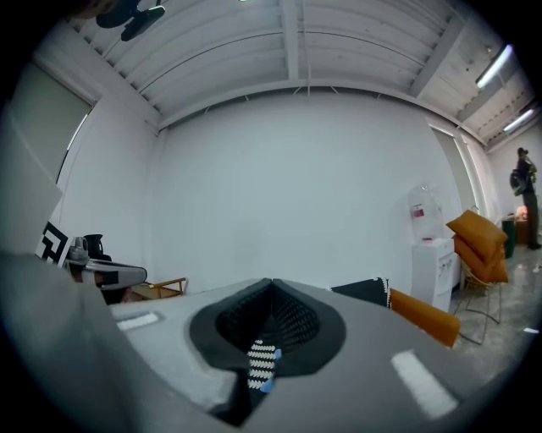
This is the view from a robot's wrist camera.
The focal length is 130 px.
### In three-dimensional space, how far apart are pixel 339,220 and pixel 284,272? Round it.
57 centimetres

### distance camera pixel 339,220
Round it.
92 centimetres

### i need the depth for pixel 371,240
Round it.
86 centimetres

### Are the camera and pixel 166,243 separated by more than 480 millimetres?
yes

